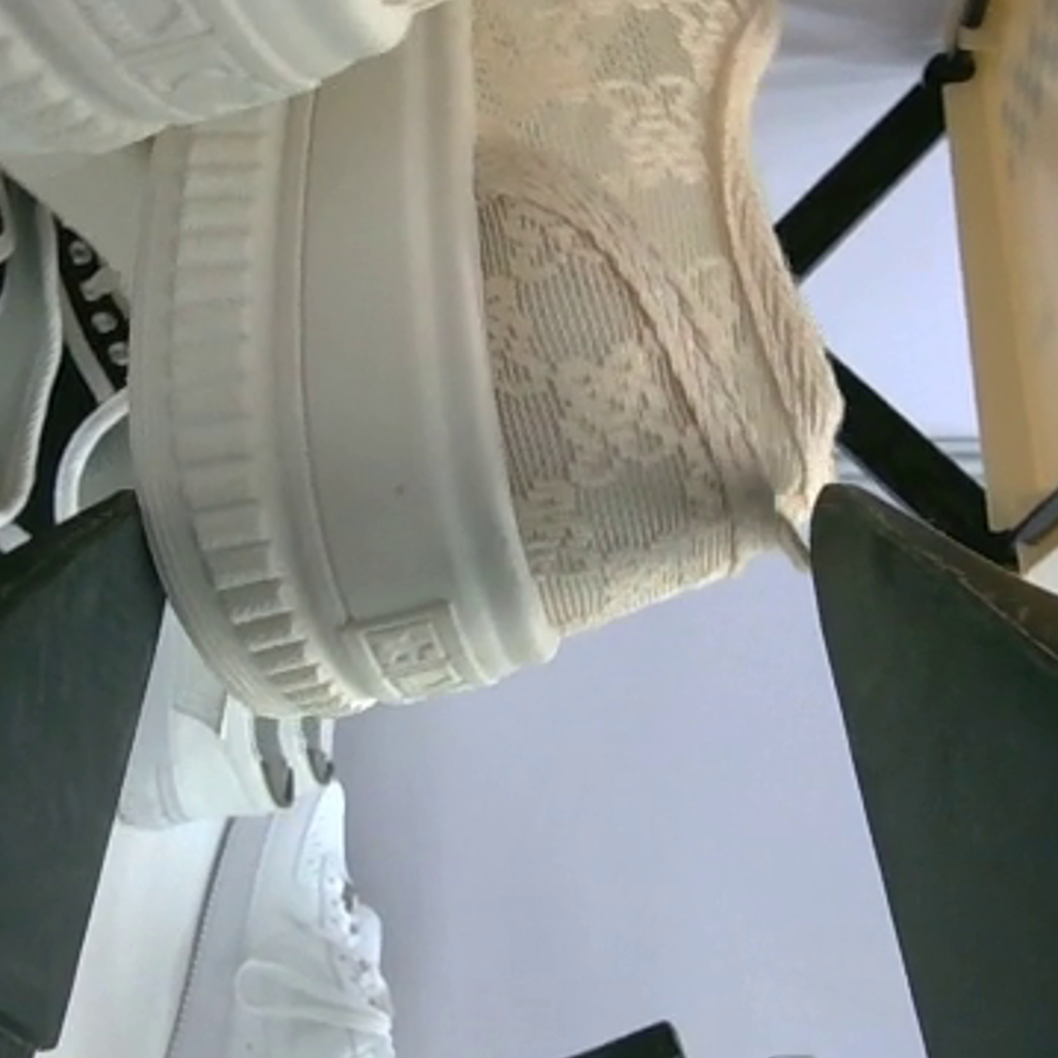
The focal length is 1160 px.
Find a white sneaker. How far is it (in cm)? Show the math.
Pixel: (484, 387)
Edge pixels: (139, 467), (771, 214)
Span in the image = sqrt((771 - 139)**2 + (467 - 214)**2) = 681 px
Physical span ~ 8.4 cm
Depth = focal length * physical span / span in the image = 1160 * 8.4 / 681 = 14.3 cm
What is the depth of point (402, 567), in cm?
13.6
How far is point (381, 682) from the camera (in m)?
0.14
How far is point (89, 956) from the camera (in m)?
0.57
